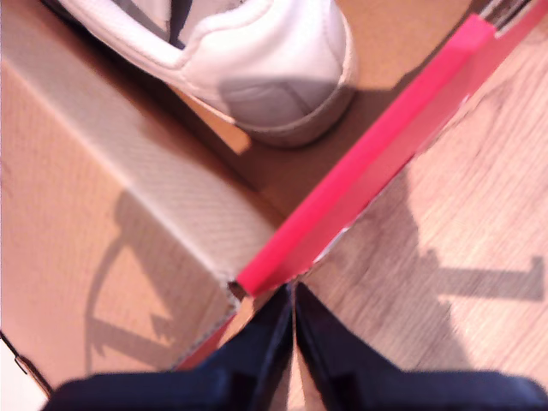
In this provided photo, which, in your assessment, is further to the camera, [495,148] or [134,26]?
[495,148]

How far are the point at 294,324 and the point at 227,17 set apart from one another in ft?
0.309

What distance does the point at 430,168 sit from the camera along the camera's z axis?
0.623 ft

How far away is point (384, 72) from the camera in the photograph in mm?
197

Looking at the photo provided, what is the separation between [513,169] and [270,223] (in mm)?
116

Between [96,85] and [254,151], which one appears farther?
[254,151]

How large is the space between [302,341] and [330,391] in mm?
33

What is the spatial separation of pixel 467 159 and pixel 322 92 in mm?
82

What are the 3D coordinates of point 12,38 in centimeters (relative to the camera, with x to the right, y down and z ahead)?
(-9.0, -5.8, 12.8)

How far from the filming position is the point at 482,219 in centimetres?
18.3

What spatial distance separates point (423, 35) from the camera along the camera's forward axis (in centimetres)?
19.2

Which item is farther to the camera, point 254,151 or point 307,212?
point 254,151

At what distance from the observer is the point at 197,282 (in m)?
0.100

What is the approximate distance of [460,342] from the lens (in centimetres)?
18.4

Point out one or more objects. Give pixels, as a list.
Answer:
- box [360,180]

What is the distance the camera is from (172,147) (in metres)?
0.145

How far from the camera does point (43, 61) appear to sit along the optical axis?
129 millimetres

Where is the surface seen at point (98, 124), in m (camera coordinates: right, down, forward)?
(-0.056, -0.027, 0.118)
